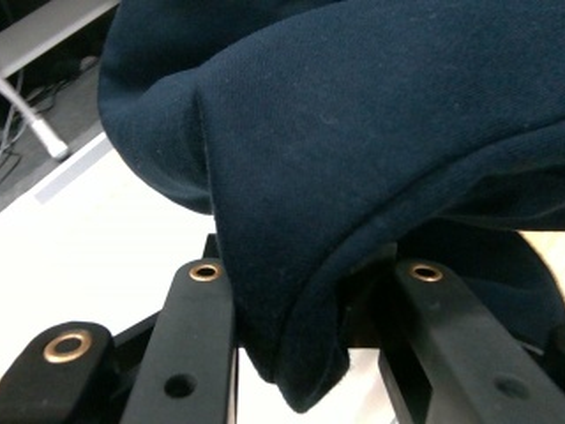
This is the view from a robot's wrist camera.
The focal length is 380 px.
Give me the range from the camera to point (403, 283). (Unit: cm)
approximately 7.5 centimeters
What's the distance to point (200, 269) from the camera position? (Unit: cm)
approximately 8.0 centimeters
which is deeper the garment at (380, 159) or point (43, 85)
point (43, 85)
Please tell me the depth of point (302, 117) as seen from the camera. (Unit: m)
approximately 0.068 meters
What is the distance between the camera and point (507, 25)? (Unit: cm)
approximately 6.3 centimeters
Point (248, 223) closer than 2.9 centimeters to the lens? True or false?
false
